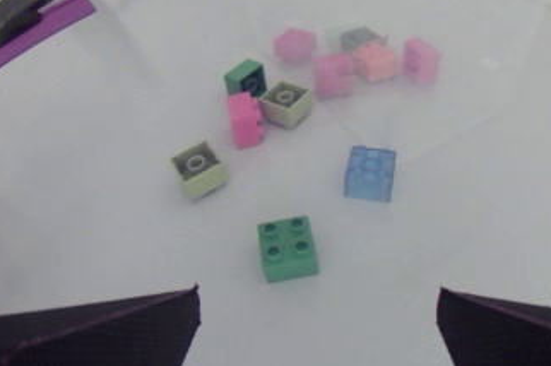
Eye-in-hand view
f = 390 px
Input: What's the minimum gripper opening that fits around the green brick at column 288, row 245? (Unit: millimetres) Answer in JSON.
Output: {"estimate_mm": 31}
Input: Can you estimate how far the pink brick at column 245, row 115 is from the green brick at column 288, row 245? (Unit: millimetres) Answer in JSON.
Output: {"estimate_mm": 112}
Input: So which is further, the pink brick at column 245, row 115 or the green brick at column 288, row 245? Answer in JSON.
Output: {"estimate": "pink brick"}
